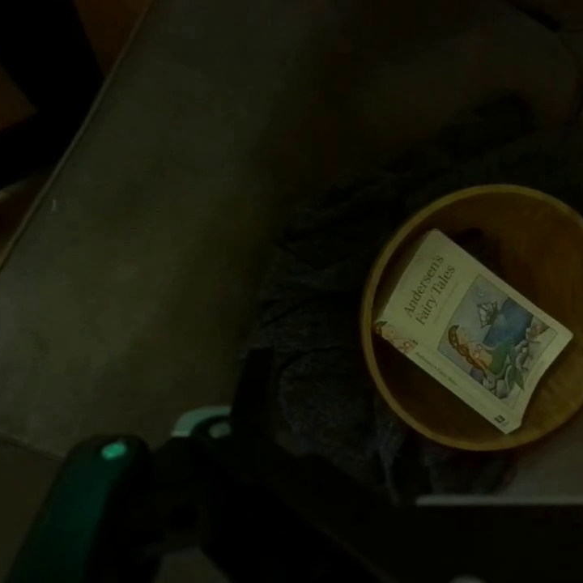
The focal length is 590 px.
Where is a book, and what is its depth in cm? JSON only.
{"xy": [474, 333], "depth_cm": 64.5}
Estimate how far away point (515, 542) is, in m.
0.087
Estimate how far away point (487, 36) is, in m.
0.780
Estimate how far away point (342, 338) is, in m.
0.647
